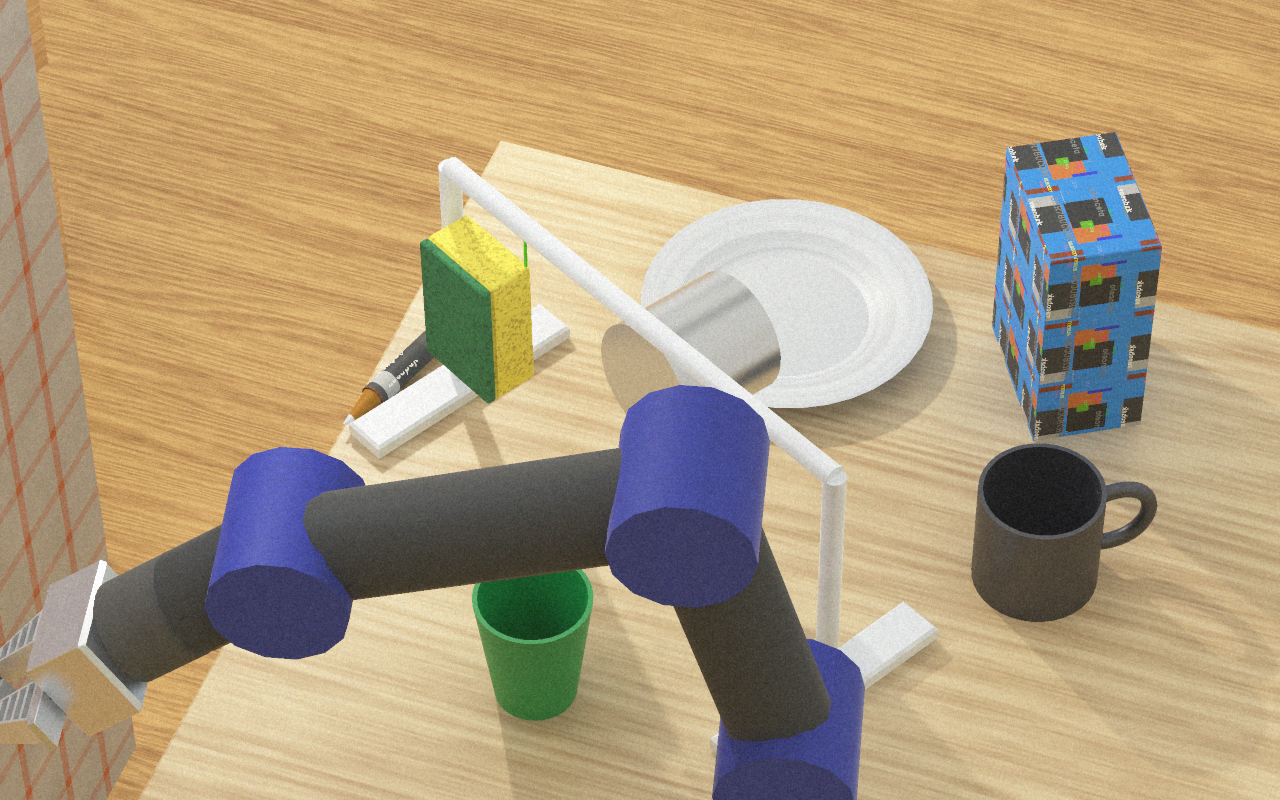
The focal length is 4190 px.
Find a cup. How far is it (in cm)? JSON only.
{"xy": [534, 639], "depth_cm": 252.9}
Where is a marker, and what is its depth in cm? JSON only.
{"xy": [392, 378], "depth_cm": 267.9}
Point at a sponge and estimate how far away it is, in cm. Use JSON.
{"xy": [477, 308], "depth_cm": 253.8}
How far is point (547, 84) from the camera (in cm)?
411.1
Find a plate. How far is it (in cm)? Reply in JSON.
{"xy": [811, 292], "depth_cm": 274.6}
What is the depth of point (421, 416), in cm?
266.1
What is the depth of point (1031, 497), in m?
2.59
